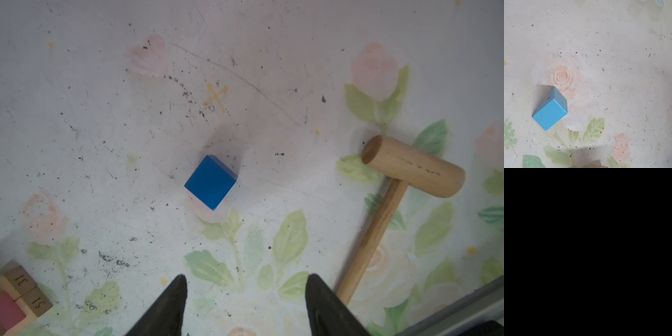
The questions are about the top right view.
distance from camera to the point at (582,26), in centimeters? About 34.1cm.
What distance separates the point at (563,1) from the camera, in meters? About 0.326m.
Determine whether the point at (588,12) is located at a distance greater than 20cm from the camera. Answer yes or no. Yes.
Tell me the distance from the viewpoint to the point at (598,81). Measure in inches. About 13.5in.
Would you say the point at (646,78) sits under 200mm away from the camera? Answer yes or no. No.
